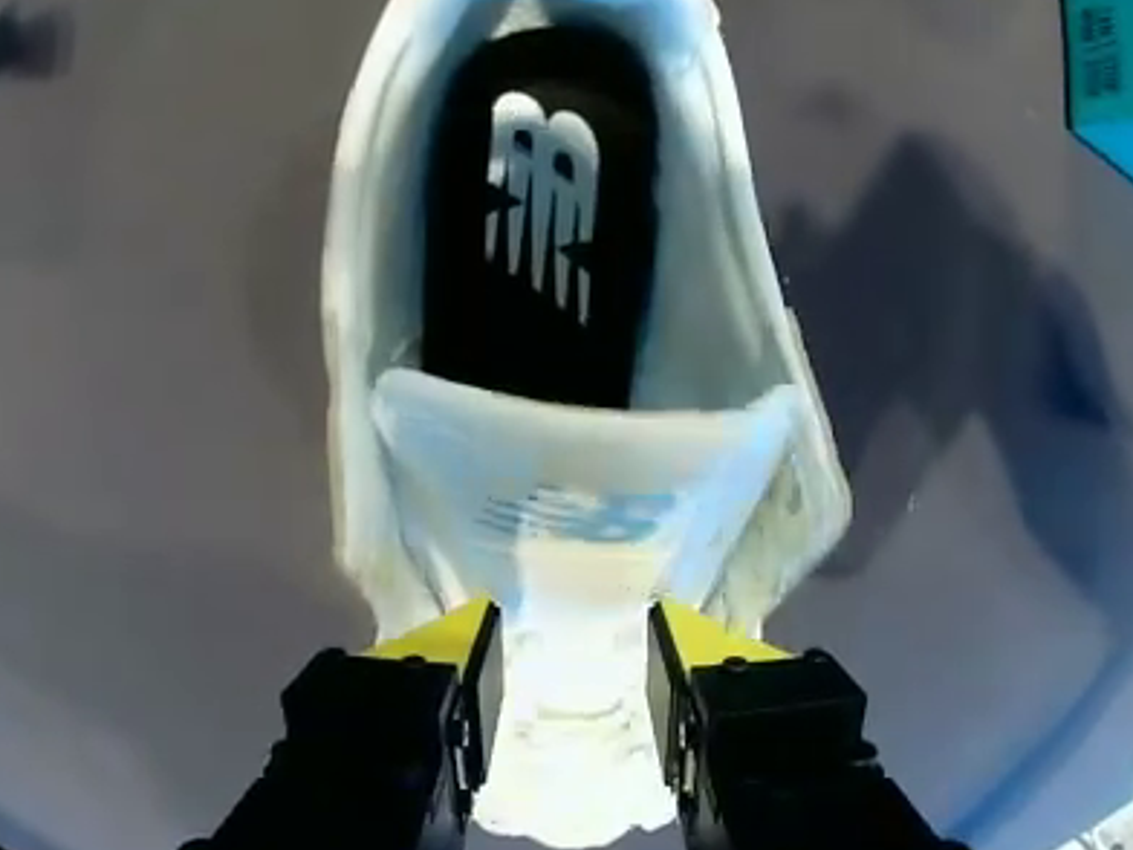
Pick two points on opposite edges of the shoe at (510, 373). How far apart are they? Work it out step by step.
Actual size ≈ 9.1 cm
Edges: (330, 424), (781, 298)
Size in pixels = √((781 − 330)² + (424 − 298)²) = 468 px
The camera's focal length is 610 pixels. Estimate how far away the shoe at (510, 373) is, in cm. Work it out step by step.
Depth = focal length × actual size / size in pixels = 610 × 9.1 / 468 = 11.9 cm
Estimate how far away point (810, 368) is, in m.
0.21
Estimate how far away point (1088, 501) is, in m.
0.25
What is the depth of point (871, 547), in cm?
23.0
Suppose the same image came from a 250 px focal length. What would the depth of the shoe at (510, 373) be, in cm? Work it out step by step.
Depth = focal length × actual size / size in pixels = 250 × 9.1 / 468 = 4.9 cm
